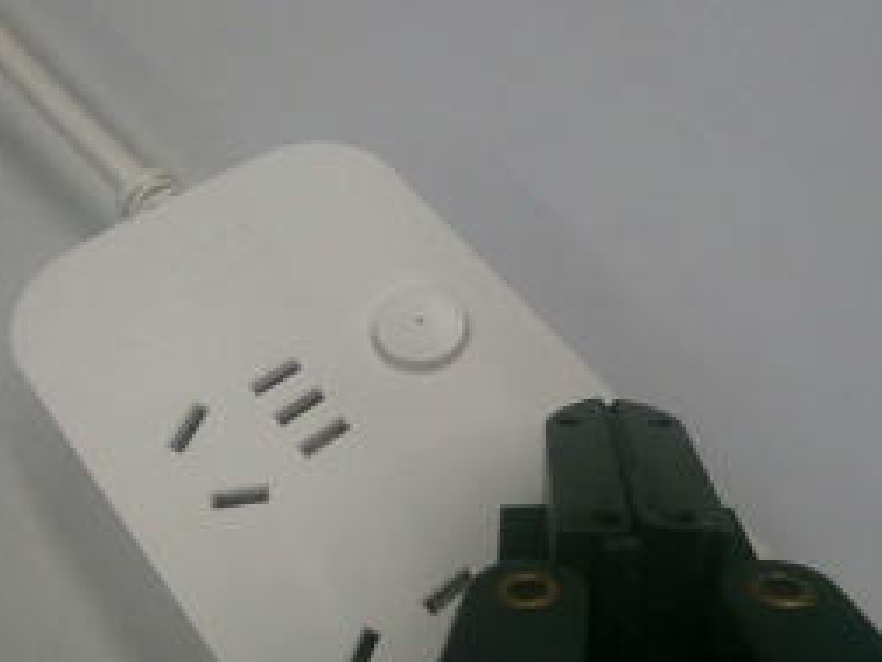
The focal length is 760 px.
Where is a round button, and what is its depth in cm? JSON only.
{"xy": [418, 327], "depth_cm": 11.7}
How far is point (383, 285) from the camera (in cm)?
12.2
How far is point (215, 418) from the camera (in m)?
0.109
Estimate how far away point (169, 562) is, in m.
0.100
